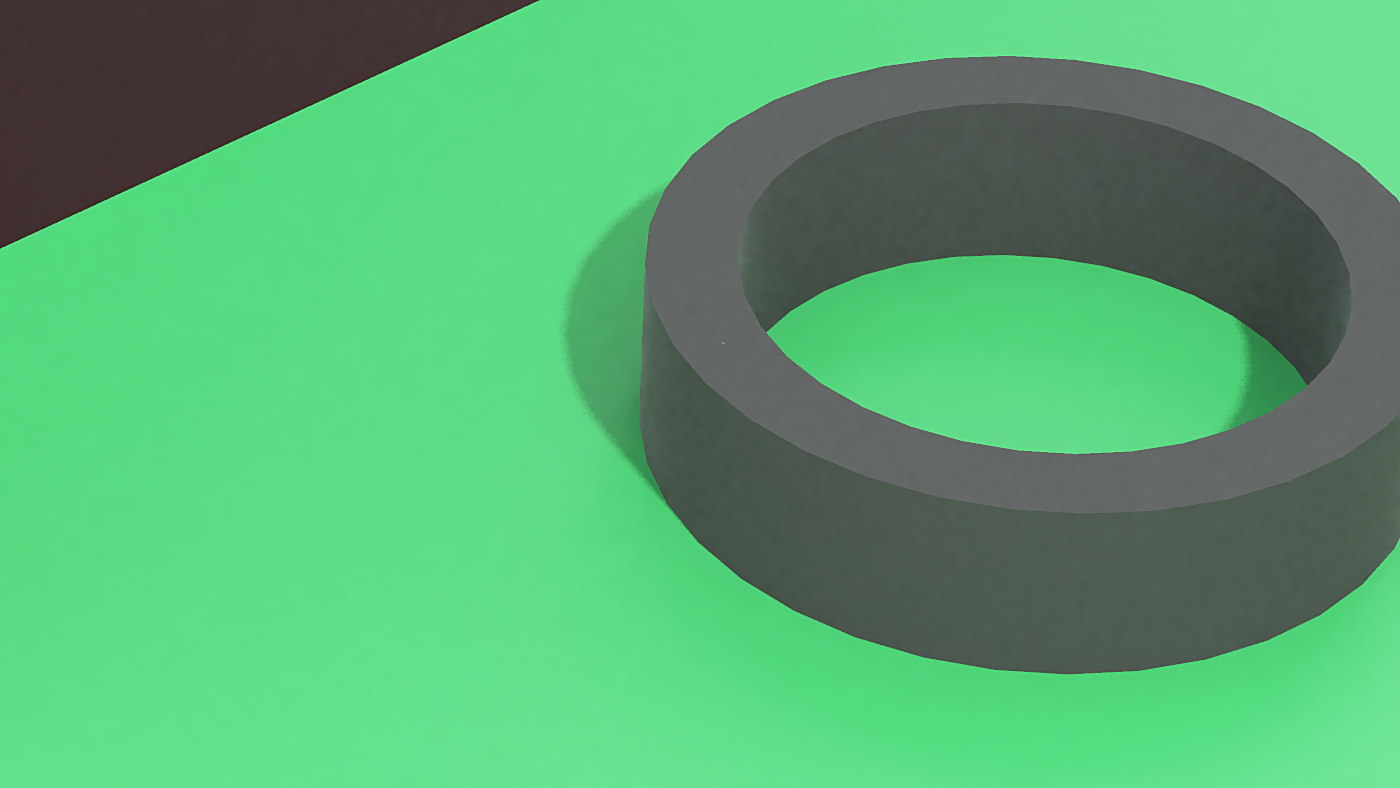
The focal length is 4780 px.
* **the point at (668, 410) range from camera:** 58.1cm
* **the point at (908, 317) distance from viewpoint:** 62.3cm
* **farther one between the point at (210, 11) and the point at (794, 439):** the point at (210, 11)
* **depth reading for the point at (424, 427):** 60.0cm
* **the point at (691, 385) distance from lens:** 57.3cm
* **the point at (1373, 386) z distance from camera:** 57.3cm
